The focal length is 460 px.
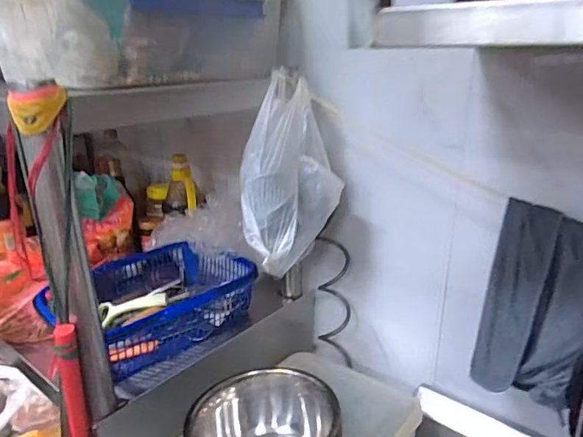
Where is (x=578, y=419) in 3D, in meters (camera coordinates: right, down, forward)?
(0.398, 0.279, 0.644)

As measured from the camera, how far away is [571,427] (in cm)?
66.0

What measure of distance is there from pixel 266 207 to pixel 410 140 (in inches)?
11.19

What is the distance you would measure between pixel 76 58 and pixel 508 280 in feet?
2.132

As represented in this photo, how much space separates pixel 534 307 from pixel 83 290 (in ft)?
1.956

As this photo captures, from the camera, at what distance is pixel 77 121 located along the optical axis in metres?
1.215

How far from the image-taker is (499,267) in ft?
2.147

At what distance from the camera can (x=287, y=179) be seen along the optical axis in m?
0.745

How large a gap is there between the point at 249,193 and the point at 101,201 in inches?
20.92

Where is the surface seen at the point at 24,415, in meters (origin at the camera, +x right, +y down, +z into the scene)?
(-0.604, 0.446, 1.051)

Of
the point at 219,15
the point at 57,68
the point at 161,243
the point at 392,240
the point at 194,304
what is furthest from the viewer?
the point at 161,243

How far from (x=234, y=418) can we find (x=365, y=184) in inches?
18.75

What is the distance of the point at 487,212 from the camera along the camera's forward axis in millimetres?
731

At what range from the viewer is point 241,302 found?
889 millimetres

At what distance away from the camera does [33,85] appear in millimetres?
510

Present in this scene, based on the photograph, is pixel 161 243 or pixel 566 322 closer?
pixel 566 322

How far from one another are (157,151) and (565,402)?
104.9cm

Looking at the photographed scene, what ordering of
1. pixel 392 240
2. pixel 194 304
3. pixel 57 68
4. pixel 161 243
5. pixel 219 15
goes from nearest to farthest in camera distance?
pixel 57 68
pixel 219 15
pixel 194 304
pixel 392 240
pixel 161 243

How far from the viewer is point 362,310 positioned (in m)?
0.977

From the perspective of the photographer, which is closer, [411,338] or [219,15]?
[219,15]

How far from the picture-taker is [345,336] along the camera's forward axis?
1008 mm

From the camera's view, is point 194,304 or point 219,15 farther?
point 194,304

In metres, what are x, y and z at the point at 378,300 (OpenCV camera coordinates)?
(0.179, 0.168, 0.951)
